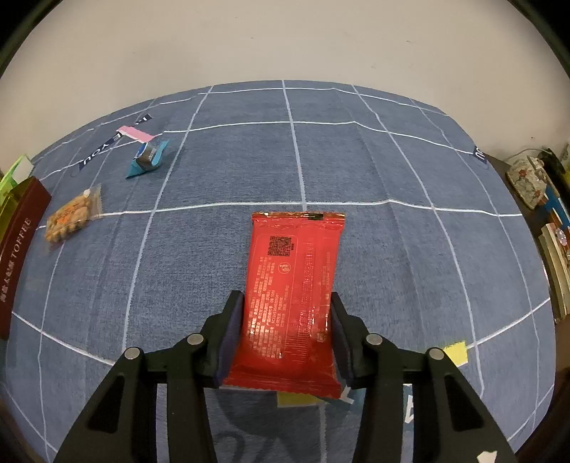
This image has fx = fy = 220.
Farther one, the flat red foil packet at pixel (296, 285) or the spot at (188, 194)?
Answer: The spot at (188, 194).
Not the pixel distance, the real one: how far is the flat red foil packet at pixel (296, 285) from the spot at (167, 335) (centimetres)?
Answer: 8.4 centimetres.
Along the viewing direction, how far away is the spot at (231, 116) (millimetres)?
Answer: 234 millimetres.
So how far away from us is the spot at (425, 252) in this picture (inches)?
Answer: 5.6 inches.
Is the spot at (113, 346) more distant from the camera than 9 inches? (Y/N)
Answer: N.
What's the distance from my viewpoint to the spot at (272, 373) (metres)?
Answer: 0.095 metres.
